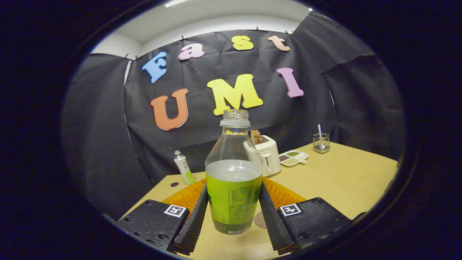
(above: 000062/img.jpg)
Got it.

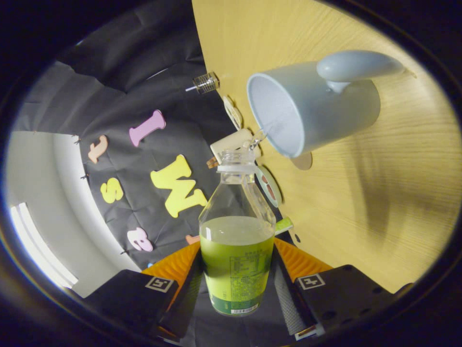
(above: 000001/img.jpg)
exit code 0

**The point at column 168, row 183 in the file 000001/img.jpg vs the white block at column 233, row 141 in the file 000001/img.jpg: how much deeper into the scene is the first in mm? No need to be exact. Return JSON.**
{"estimate_mm": 374}

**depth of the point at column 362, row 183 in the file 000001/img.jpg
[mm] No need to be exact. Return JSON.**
{"estimate_mm": 146}

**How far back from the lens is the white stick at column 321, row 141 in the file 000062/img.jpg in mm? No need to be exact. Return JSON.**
{"estimate_mm": 494}

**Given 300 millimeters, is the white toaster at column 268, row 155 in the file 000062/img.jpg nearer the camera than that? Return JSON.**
{"estimate": false}

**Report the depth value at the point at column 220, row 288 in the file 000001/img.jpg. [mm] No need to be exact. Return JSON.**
{"estimate_mm": 87}

